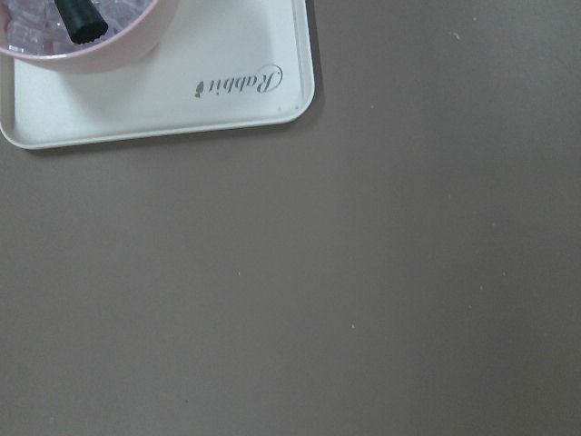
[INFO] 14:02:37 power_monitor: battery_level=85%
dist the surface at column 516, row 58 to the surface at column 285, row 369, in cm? 37.2 centimetres
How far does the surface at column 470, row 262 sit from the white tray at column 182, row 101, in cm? 31.2 centimetres
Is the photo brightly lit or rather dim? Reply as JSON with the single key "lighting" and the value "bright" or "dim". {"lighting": "dim"}
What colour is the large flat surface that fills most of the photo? Greyish brown
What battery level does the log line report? The log line reports a battery level of 85%.
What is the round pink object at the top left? A bowl
